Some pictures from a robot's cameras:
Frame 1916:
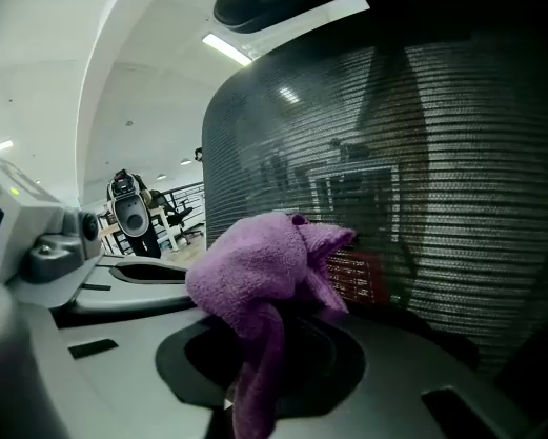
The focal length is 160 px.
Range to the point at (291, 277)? Around 8.3 centimeters.
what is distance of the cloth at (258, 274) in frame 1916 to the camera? It's about 7.7 centimeters away.
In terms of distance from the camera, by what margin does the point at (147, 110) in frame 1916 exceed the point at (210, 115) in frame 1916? The point at (147, 110) in frame 1916 is farther by 254.4 centimeters.
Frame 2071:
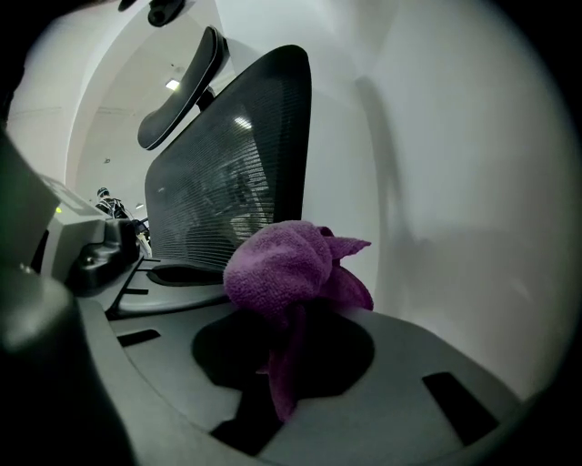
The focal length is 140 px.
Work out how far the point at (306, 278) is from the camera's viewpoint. I'd estimate 7.6 centimeters.
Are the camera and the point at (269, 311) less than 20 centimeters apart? Yes
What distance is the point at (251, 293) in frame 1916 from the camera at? 7.2 centimeters from the camera.
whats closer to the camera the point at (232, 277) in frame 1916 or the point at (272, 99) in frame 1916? The point at (232, 277) in frame 1916 is closest.
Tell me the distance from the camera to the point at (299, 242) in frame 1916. Maybe 9.2 centimeters.
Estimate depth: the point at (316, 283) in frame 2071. It's roughly 7.7 centimeters from the lens.
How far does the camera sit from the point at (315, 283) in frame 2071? Close to 7.7 centimeters.
